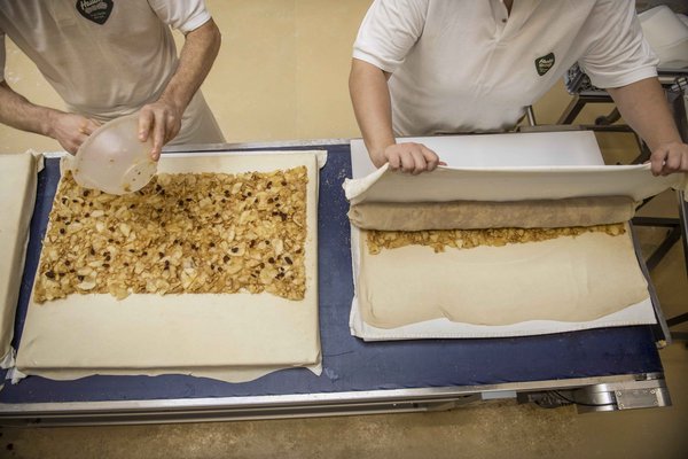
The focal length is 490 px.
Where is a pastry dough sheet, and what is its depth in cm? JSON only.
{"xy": [185, 317], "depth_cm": 102.0}
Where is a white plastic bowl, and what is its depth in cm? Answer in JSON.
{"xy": [115, 158], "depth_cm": 93.9}
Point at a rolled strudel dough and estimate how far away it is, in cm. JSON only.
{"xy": [500, 282], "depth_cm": 106.2}
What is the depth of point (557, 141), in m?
1.22
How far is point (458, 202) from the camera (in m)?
1.07
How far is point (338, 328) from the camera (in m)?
1.06
